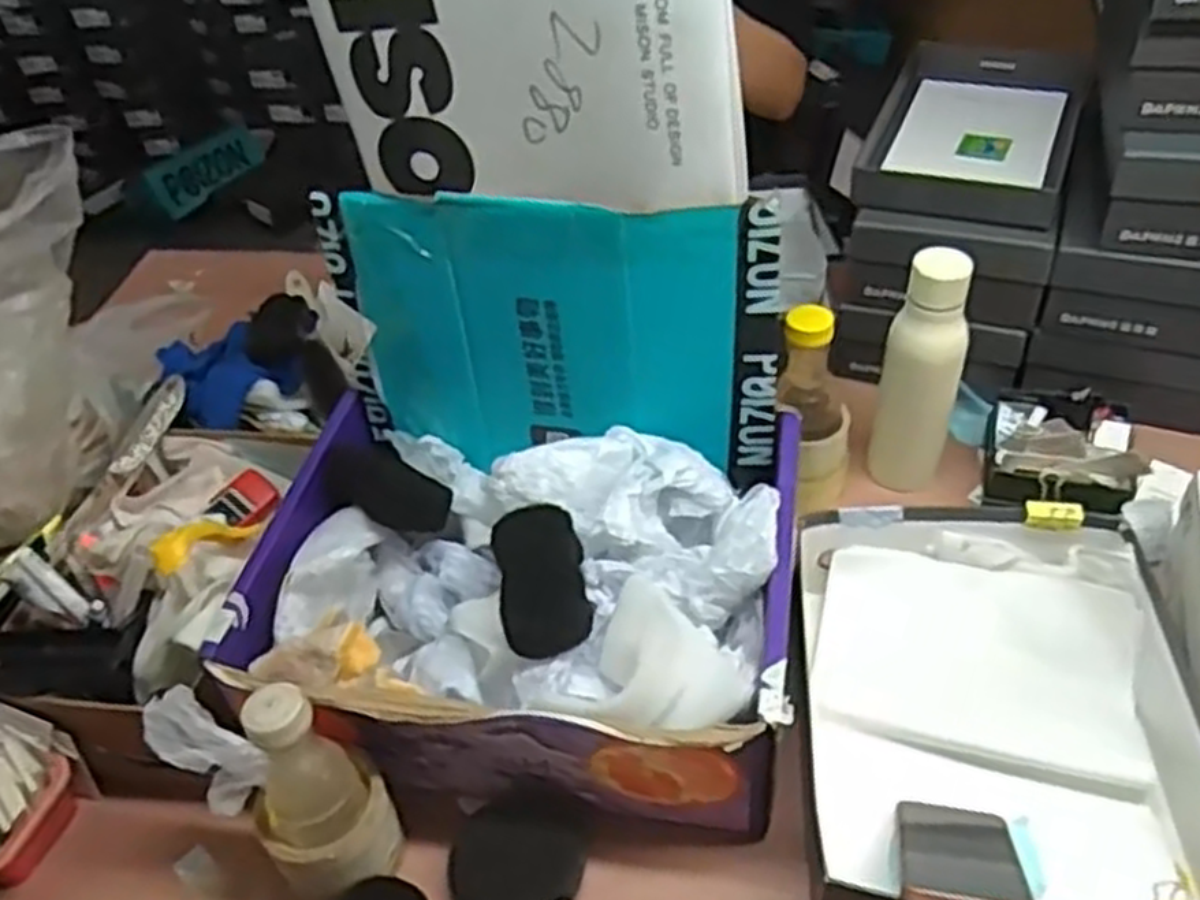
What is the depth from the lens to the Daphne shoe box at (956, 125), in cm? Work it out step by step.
Edges: (873, 125), (1071, 149)
True size across the line of sight ≈ 20.3 cm
Size in the image = √((1071 - 873)² + (149 - 125)²) = 199 px
Focal length ≈ 1010 px
Distance from the camera = focal length × true size / size in the image = 1010 × 20.3 / 199 = 103.0 cm
